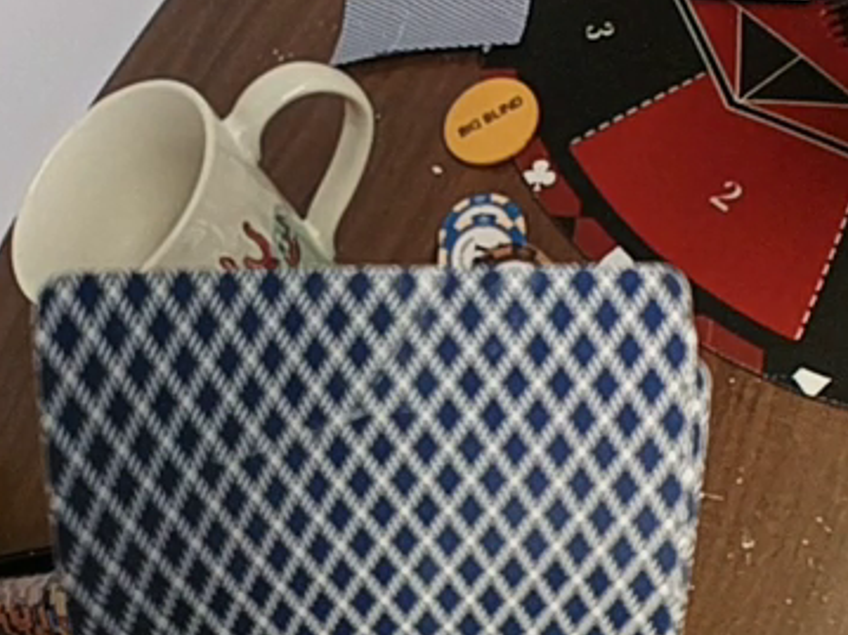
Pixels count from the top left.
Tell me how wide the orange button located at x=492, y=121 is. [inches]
I'd put it at 1.9 in.
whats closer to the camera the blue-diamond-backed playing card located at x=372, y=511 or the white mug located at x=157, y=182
That would be the blue-diamond-backed playing card.
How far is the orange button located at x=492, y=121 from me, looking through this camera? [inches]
The camera is 14.9 in from the orange button located at x=492, y=121.
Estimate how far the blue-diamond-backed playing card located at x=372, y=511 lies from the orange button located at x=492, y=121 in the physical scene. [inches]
Roughly 13.2 in.
